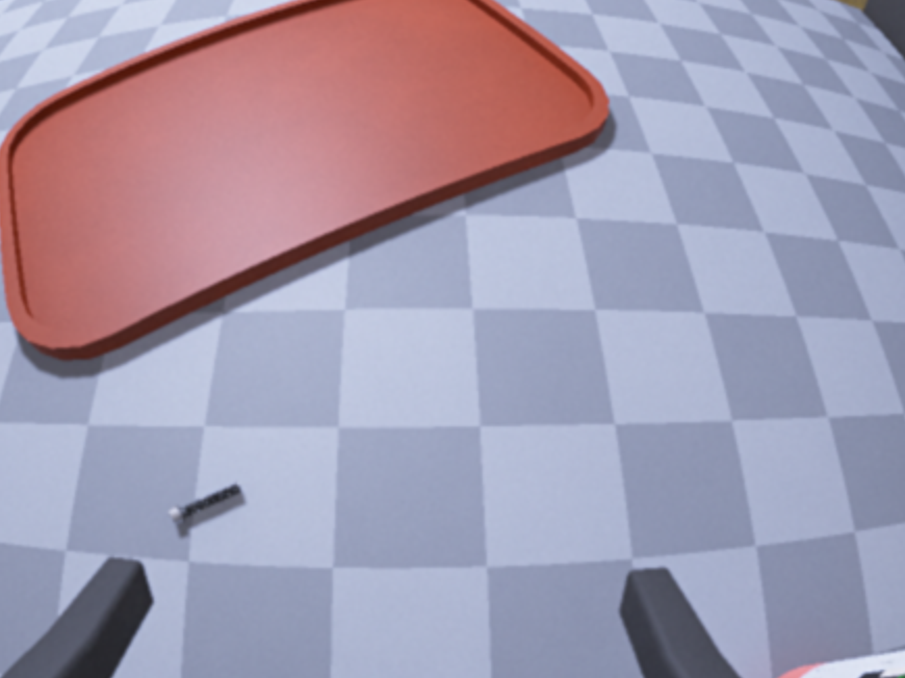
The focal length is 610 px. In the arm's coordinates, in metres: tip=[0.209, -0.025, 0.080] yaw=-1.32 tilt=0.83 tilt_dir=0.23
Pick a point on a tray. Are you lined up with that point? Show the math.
Tray: at (269, 150)
Spot straight below the gripper: (391, 625)
Gap right in the image ~ -0.062 m
Gap up in the image ~ 0.199 m
Image right, in the arm's axes = (cos(yaw), sin(yaw)) = (cos(-1.32), sin(-1.32)) = (0.248, -0.969)
Image up, in the arm's axes = (-sin(yaw), cos(yaw)) = (0.969, 0.248)
Move = gap right * image right + gap up * image up = -0.062 * (0.248, -0.969) + 0.199 * (0.969, 0.248) = (0.177, 0.109) m
Goal = tip + move = (0.209, -0.025) + (0.177, 0.109) = (0.386, 0.084) m
Length of the move = sqrt(0.177**2 + 0.109**2) = 0.208 m
Lined up (within 0.02 m)? 0.208 >= 0.02, so no
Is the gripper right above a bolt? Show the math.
Bolt: at (202, 504)
Spot straight below the gripper: (391, 625)
Gap right in the image ~ -0.061 m
Gap up in the image ~ 0.034 m
Image right, in the arm's axes = (cos(yaw), sin(yaw)) = (cos(-1.32), sin(-1.32)) = (0.248, -0.969)
Image up, in the arm's axes = (-sin(yaw), cos(yaw)) = (0.969, 0.248)
Move = gap right * image right + gap up * image up = -0.061 * (0.248, -0.969) + 0.034 * (0.969, 0.248) = (0.018, 0.068) m
Goal = tip + move = (0.209, -0.025) + (0.018, 0.068) = (0.227, 0.043) m
Length of the move = sqrt(0.018**2 + 0.068**2) = 0.070 m
Lined up (within 0.02 m)? 0.070 >= 0.02, so no
